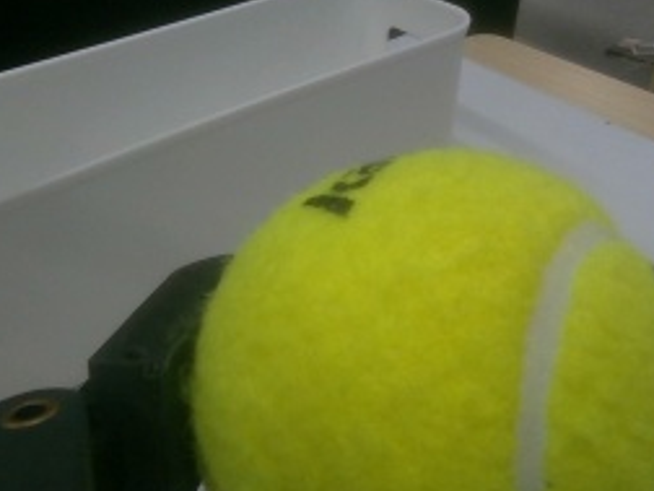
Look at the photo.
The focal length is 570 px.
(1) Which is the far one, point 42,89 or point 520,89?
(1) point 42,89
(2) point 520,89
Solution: 2
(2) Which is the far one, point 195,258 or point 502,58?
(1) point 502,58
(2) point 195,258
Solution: 1
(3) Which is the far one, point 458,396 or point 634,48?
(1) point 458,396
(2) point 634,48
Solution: 2
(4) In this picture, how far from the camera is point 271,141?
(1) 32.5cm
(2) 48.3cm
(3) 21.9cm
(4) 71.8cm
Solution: 3
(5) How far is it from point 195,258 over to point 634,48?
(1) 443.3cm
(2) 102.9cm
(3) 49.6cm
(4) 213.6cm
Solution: 4
